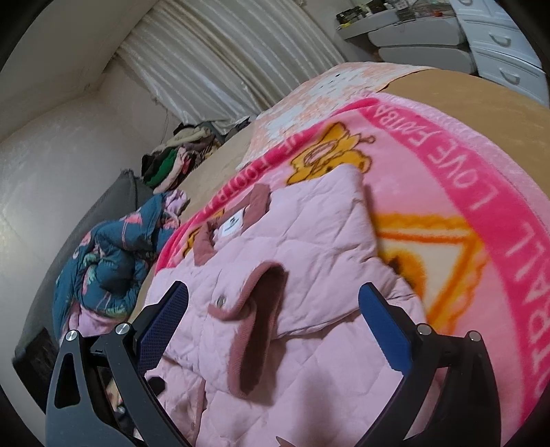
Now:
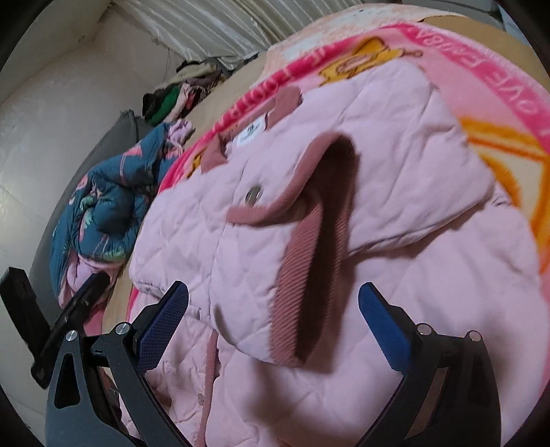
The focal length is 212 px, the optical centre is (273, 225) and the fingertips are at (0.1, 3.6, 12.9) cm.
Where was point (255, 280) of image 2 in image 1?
[220, 351]
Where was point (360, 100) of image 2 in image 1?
[299, 221]
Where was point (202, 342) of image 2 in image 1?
[195, 387]
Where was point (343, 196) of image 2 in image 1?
[274, 302]
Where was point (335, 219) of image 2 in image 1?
[268, 317]
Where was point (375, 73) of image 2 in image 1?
[317, 187]
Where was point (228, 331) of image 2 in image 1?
[208, 377]
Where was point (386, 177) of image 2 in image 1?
[301, 290]
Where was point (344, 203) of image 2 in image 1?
[274, 307]
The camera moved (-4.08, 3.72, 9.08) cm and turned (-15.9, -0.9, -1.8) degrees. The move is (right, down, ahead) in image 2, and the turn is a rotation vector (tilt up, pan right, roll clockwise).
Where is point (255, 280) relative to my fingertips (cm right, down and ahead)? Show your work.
Same point in image 1: (220, 351)
Lens distortion: too large to triangulate
Estimated depth: about 10.7 cm
Right of the camera = (x - centre x) * depth / focal length = (255 - 273) * 10.7 / 212 = -0.9 cm
Down from the camera = (y - centre y) * depth / focal length = (280 - 225) * 10.7 / 212 = 2.8 cm
Offset = (right, down, depth) - fingertips = (-0.9, 2.8, 10.7) - (0.1, 3.6, 12.9) = (-1.0, -0.8, -2.2) cm
If I closed now, would that point be between the fingertips? maybe
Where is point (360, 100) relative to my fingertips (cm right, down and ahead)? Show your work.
Same point in image 1: (299, 221)
Lens distortion: too large to triangulate
Estimated depth: about 15.4 cm
Right of the camera: about 7.9 cm
Down from the camera: about -11.3 cm
Offset = (right, down, depth) - fingertips = (7.9, -11.3, 15.4) - (0.1, 3.6, 12.9) = (7.8, -14.9, 2.5) cm
If I closed now, would that point be between the fingertips? no
